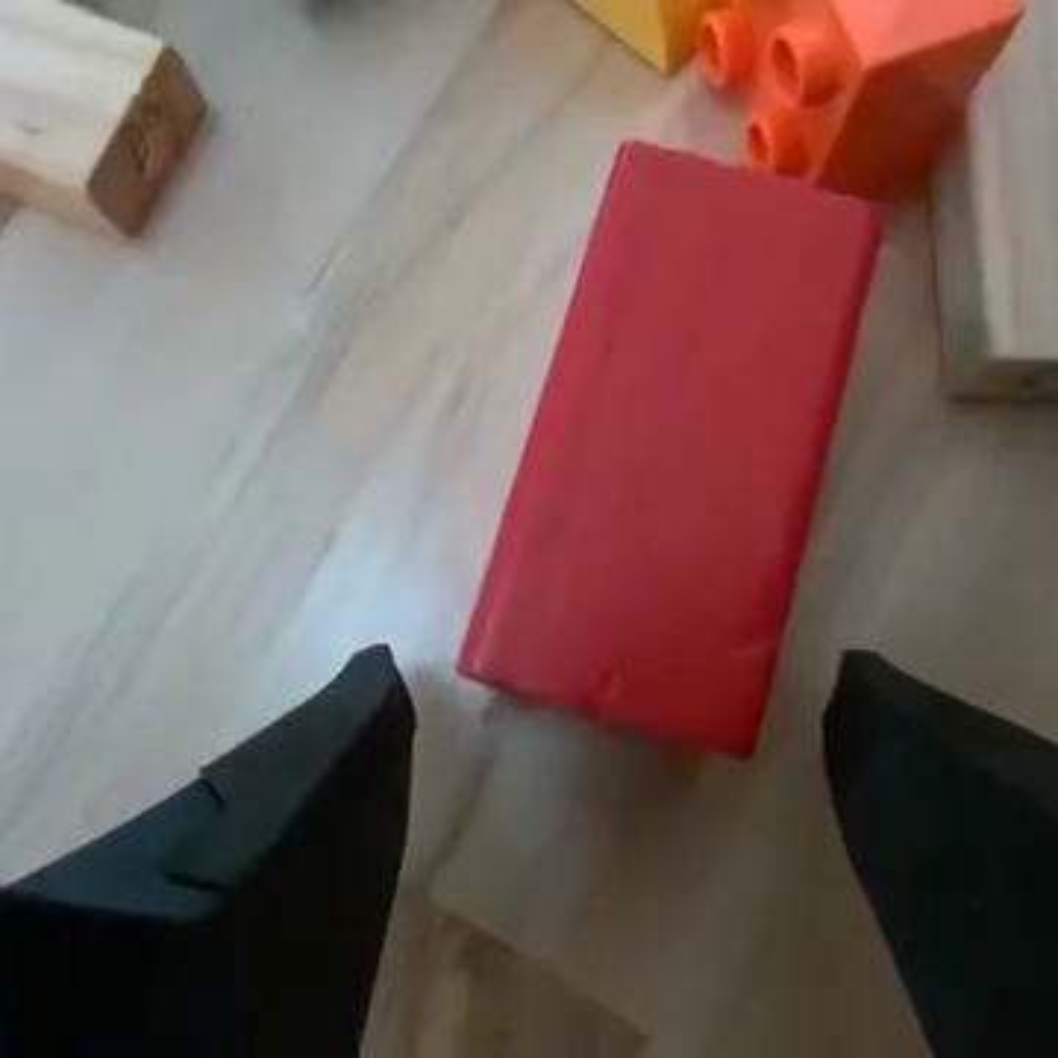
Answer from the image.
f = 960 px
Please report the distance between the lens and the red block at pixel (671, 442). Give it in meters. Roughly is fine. Somewhere near 0.10 metres.
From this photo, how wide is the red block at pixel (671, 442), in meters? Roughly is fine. Close to 0.03 metres.
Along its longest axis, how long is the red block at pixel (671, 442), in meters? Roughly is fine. 0.06 metres, roughly.
